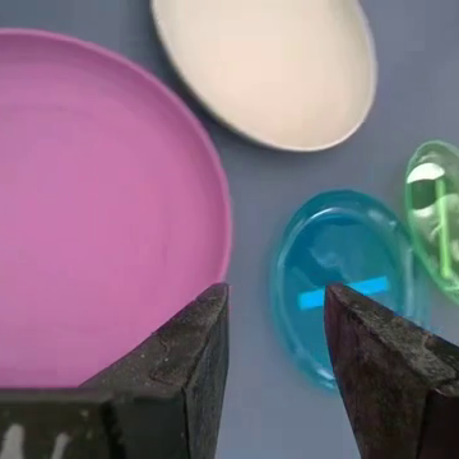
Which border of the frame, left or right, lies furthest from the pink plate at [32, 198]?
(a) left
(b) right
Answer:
b
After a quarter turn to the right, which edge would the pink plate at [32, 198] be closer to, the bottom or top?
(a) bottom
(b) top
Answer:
b
